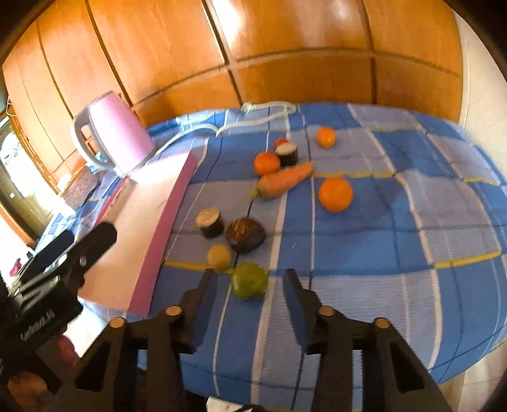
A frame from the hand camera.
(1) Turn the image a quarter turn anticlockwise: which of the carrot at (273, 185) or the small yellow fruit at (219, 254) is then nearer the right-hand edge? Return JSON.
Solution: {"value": "the small yellow fruit"}
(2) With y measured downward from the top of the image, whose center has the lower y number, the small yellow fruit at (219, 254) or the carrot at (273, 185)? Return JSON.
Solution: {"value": "the carrot"}
